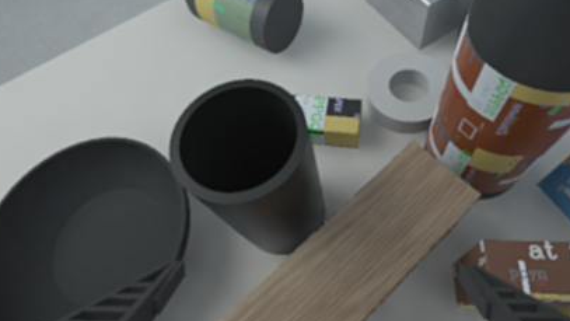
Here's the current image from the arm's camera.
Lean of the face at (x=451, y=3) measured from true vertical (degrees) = 0
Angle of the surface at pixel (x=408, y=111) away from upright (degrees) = 90
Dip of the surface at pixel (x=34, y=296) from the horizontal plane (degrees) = 36
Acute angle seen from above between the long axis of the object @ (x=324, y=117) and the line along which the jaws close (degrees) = 8
